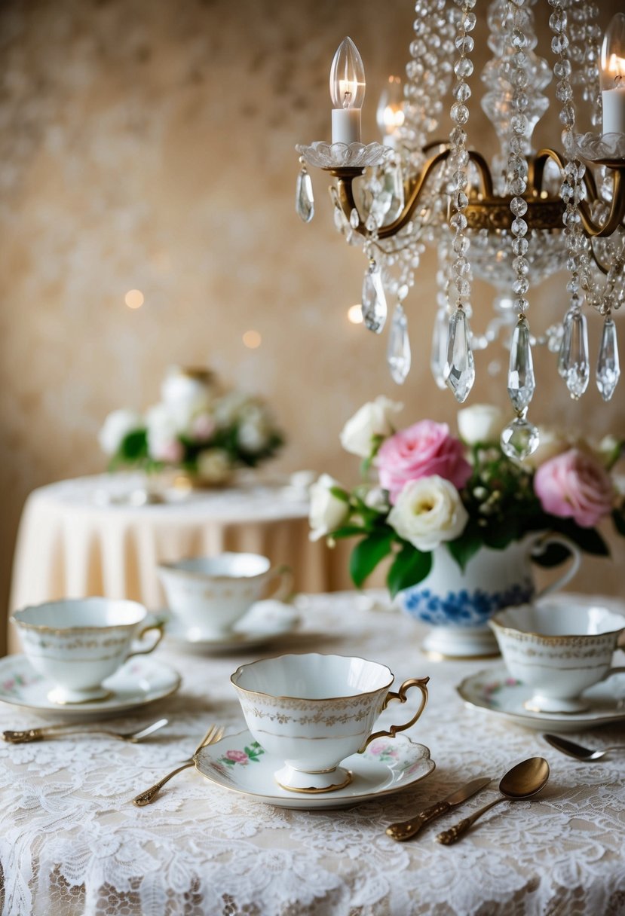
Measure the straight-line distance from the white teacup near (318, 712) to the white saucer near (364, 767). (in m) 0.084 meters
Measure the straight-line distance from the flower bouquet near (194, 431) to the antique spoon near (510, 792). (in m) 1.498 meters
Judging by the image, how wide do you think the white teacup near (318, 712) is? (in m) 0.112 meters
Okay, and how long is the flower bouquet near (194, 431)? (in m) 0.278 meters
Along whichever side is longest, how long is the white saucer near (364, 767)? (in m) 0.149 meters
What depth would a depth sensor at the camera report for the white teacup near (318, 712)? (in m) 0.949 meters
